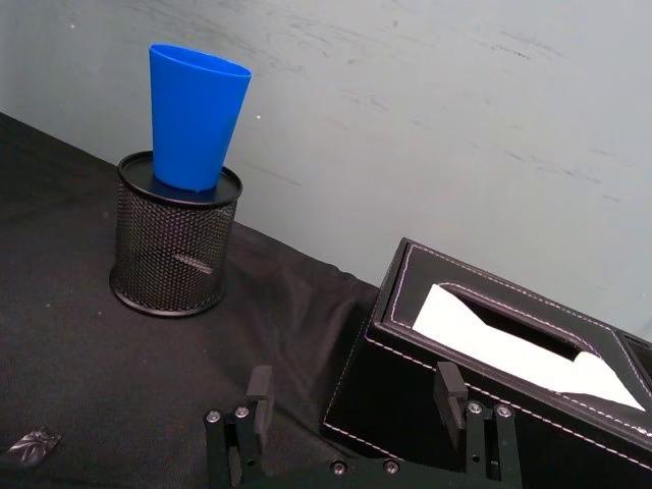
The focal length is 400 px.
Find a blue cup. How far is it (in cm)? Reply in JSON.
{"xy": [198, 87], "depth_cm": 22.9}
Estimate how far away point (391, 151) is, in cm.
66.1
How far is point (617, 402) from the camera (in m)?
0.208
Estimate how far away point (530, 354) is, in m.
0.220
